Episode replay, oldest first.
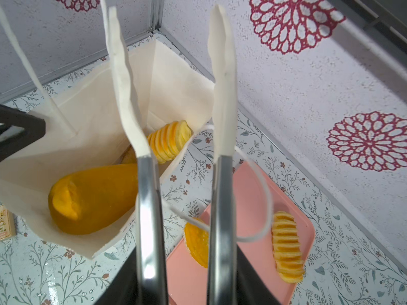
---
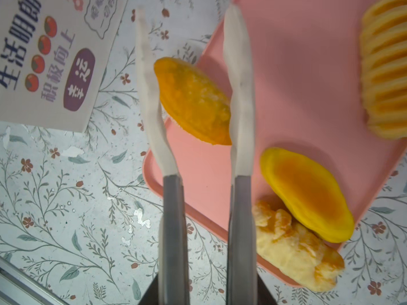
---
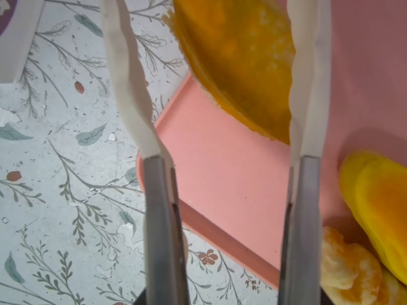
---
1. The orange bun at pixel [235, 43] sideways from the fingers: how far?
right 0.2 cm
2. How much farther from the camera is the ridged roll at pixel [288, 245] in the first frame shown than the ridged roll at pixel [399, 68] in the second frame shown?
20.4 cm
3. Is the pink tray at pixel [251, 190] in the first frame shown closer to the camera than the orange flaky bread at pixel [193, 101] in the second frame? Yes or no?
no
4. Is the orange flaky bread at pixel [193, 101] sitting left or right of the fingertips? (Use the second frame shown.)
left
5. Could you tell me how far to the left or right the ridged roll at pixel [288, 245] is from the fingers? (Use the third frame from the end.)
right 24.4 cm
